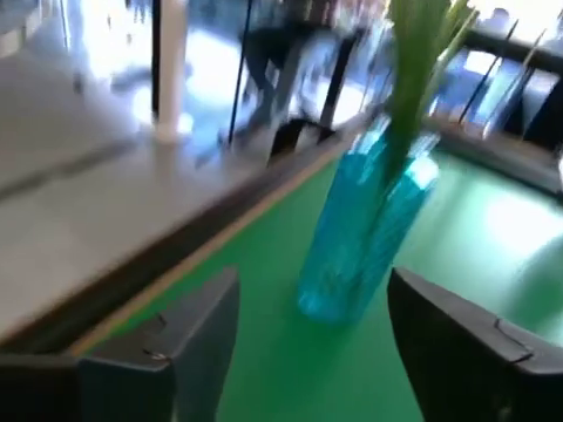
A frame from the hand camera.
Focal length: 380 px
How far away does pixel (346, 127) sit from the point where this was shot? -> approx. 50 cm
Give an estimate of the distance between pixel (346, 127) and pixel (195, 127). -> approx. 200 cm
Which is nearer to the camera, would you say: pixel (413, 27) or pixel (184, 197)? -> pixel (413, 27)
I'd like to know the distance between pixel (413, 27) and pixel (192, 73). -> approx. 312 cm
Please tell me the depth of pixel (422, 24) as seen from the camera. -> approx. 17 cm
